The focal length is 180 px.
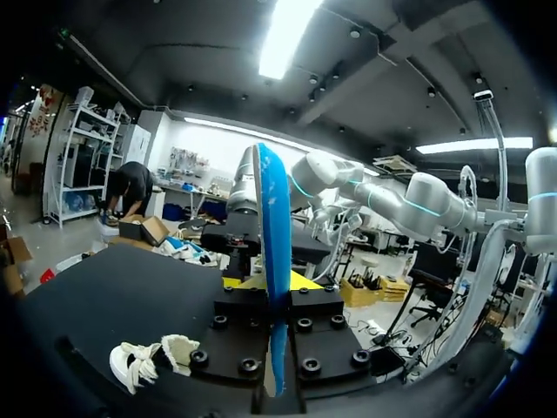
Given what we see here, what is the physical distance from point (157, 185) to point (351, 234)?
4.310 meters

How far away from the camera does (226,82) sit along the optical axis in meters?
3.309

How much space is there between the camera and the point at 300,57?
2276 mm

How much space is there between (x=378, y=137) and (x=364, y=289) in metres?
4.113

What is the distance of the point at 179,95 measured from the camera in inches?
145.64

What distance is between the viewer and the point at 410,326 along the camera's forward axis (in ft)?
4.500

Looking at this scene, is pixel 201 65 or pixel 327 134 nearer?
pixel 201 65

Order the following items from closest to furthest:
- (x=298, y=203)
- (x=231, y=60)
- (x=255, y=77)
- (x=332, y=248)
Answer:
(x=298, y=203) < (x=332, y=248) < (x=231, y=60) < (x=255, y=77)

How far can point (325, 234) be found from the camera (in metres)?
1.993

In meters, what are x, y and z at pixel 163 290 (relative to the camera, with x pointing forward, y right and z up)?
(0.410, -0.338, -0.249)

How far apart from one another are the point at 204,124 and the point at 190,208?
7.673 feet

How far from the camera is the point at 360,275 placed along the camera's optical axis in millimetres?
2180

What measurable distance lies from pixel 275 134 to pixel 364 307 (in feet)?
14.028

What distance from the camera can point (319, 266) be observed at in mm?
1824

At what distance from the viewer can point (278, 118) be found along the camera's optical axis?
4379 millimetres

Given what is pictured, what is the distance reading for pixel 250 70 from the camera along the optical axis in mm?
2843

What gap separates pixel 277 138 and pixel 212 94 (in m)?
2.152

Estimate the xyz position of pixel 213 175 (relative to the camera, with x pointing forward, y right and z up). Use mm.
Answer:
(4600, -1755, 762)

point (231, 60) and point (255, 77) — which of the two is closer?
point (231, 60)

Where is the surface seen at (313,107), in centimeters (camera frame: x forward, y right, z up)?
(329.9, 67.3, 194.6)

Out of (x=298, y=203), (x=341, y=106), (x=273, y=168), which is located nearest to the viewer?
(x=273, y=168)

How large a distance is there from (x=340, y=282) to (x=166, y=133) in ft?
17.519

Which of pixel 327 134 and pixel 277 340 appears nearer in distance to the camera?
pixel 277 340
